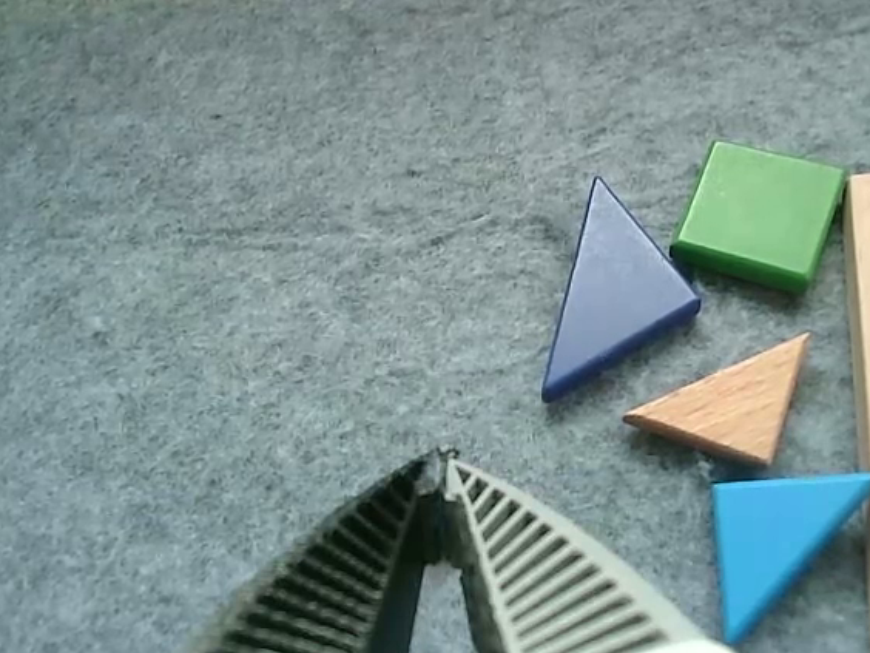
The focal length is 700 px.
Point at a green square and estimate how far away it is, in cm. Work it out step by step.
Position in the image: (758, 215)
Edges: (695, 196), (826, 233)
Apparent size = √((826 - 695)² + (233 - 196)²) = 136 px
Real size ≈ 3.3 cm
Distance = focal length · real size / apparent size = 700 · 3.3 / 136 = 17.0 cm
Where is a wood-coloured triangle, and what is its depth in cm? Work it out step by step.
Position in the image: (727, 414)
Edges: (715, 374), (754, 463)
Apparent size = √((754 - 715)² + (463 - 374)²) = 97 px
Real size ≈ 2.2 cm
Distance = focal length · real size / apparent size = 700 · 2.2 / 97 = 15.9 cm
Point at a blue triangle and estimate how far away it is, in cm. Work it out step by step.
Position in the image: (628, 295)
Edges: (567, 288), (689, 319)
Apparent size = √((689 - 567)² + (319 - 288)²) = 126 px
Real size ≈ 3.1 cm
Distance = focal length · real size / apparent size = 700 · 3.1 / 126 = 17.2 cm
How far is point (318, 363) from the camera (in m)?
0.197
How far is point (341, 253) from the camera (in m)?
0.208
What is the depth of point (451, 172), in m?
0.211
